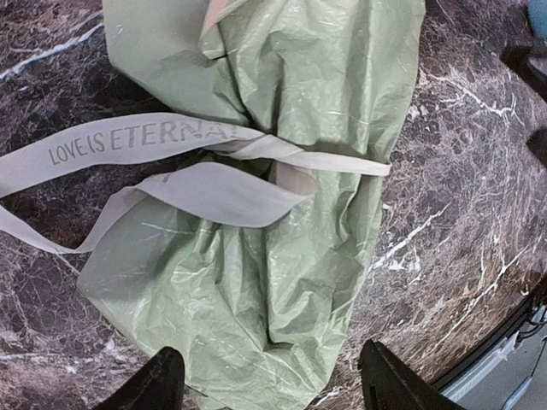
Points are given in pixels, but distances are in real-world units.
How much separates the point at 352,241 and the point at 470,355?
384mm

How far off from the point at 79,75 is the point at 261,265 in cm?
15.0

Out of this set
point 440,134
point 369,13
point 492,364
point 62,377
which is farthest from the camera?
point 492,364

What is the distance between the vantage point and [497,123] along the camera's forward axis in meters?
0.262

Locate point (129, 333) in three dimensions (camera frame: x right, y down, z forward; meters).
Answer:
(-0.063, 0.059, 0.117)

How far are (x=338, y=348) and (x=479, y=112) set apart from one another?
0.279 metres

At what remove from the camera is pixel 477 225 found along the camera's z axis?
270 millimetres

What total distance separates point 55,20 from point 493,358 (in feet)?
2.314

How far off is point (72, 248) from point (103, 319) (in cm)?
5.1

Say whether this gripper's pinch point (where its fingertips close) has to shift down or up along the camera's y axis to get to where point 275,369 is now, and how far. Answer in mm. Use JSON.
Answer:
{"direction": "down", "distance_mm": 42}

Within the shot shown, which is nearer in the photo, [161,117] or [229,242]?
[161,117]

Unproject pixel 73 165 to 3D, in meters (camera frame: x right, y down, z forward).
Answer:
(-0.101, -0.021, 0.131)

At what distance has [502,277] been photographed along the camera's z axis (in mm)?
318

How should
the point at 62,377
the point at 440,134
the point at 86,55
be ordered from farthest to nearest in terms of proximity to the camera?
the point at 440,134, the point at 62,377, the point at 86,55

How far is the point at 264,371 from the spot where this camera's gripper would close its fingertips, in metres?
0.075

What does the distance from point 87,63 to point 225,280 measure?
0.483 ft

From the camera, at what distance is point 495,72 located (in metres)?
0.251

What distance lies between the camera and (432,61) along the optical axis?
0.702 ft

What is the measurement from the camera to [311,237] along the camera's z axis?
14.5 centimetres

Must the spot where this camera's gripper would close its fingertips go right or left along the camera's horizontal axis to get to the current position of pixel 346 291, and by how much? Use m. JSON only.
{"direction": "right", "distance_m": 0.040}

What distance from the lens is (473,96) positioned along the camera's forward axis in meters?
0.240

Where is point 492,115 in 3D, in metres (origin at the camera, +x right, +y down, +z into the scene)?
(0.260, -0.104, 0.256)

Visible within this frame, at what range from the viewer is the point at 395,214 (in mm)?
222

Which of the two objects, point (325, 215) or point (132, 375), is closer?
point (325, 215)

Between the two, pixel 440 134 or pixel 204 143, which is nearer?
pixel 204 143

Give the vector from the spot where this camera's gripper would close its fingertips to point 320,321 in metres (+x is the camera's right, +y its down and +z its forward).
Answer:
(0.026, 0.007, 0.053)

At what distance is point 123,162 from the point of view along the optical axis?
0.117 meters
